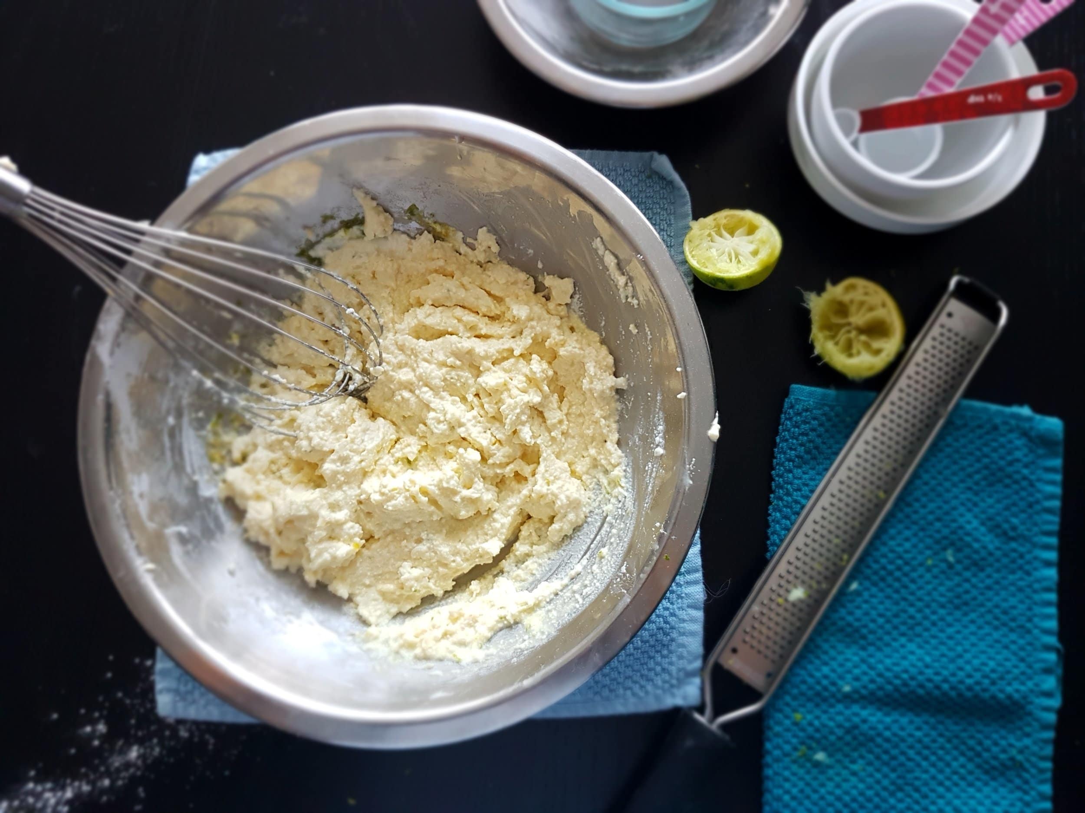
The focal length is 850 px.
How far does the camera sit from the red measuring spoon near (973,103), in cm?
40.4cm.

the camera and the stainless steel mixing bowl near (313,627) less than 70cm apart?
Yes.

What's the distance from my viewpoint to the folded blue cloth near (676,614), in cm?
41.5cm.

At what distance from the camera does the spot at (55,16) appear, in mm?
438mm.

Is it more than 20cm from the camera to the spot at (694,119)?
Yes.

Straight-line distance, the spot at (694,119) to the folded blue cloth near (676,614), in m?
0.253m.

